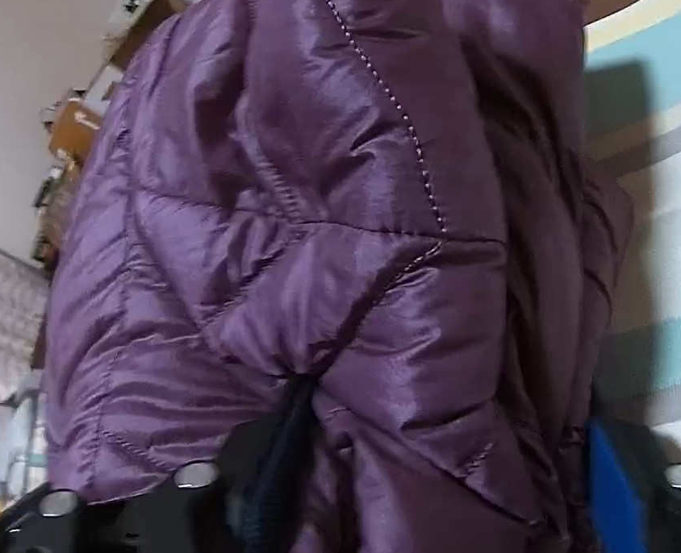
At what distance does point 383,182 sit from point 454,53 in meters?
0.031

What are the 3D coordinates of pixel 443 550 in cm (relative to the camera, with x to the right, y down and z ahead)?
(1.6, 4.7, 7.5)

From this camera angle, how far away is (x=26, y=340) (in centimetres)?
174.5

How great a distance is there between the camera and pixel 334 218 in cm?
9.6

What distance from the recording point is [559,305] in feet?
0.300

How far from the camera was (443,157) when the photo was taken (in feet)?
0.275

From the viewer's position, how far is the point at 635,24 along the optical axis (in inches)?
5.23

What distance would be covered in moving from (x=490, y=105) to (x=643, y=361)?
7.0cm

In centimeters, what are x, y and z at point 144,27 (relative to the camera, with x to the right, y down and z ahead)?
(-112.5, -129.8, 229.3)

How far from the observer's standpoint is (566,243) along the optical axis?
95 millimetres

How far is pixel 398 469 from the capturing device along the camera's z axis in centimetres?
8.3

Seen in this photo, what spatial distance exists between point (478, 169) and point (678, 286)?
6.2 cm

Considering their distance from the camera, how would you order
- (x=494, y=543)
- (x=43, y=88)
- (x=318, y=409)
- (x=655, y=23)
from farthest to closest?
(x=43, y=88) > (x=655, y=23) > (x=318, y=409) > (x=494, y=543)

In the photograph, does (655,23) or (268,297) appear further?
(655,23)

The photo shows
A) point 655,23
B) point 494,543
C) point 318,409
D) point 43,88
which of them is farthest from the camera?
point 43,88

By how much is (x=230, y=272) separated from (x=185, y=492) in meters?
0.054

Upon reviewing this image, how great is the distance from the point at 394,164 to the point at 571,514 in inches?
3.08

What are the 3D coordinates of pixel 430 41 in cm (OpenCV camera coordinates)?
(1.6, -4.5, 8.7)

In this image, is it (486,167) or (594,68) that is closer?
(486,167)

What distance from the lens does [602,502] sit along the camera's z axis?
0.255ft

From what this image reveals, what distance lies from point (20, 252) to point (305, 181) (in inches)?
93.51

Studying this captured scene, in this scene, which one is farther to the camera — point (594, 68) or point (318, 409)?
point (594, 68)

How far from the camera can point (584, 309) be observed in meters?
0.101
